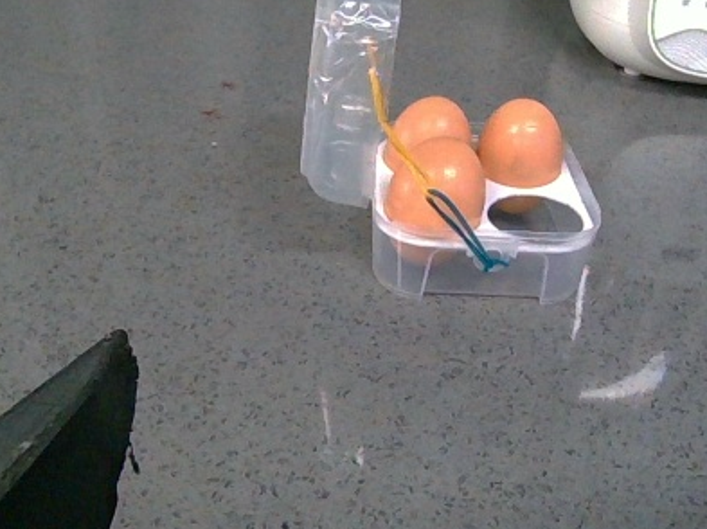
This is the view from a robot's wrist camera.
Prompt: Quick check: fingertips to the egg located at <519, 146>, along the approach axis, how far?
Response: 227 millimetres

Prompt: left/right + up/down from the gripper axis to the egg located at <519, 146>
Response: Right: 64 millimetres and down: 74 millimetres

